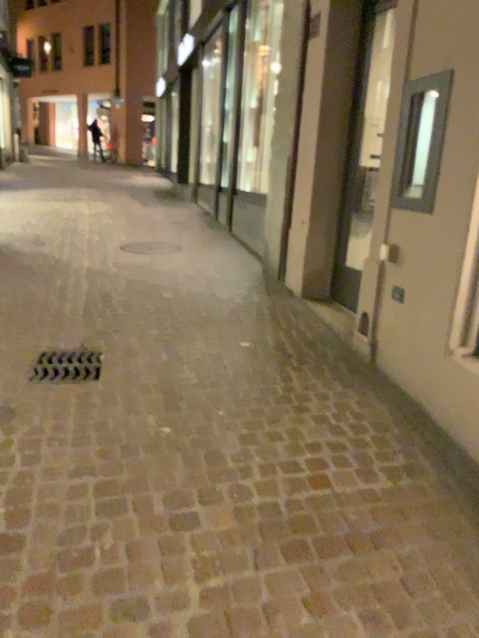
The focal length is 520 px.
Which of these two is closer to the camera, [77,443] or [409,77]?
[77,443]

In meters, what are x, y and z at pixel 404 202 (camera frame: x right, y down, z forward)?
(0.91, -0.60, 2.86)

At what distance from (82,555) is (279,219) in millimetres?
3800

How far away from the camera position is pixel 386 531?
180 centimetres

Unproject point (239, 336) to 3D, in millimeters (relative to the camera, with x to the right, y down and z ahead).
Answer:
(6, 161, 3438)

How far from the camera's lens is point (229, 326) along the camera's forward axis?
11.8ft

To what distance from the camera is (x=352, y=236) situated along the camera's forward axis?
449 centimetres

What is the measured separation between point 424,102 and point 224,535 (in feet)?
7.49

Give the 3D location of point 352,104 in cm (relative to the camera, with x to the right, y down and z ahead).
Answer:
(90, -165, 416)

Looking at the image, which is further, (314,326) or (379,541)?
(314,326)

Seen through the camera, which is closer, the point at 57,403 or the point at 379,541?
the point at 379,541

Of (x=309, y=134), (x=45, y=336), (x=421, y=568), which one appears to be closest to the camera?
(x=421, y=568)

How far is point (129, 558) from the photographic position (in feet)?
5.38

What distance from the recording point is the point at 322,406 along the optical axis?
2.60 meters

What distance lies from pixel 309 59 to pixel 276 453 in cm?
325

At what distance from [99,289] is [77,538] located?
9.24ft

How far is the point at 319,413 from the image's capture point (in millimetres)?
2527

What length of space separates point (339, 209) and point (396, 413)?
7.48 feet

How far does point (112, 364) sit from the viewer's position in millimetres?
2977

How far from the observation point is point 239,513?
6.10 ft

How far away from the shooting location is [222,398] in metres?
2.63

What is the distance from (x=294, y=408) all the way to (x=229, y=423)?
1.16ft

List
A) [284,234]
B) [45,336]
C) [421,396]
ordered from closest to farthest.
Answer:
[421,396]
[45,336]
[284,234]
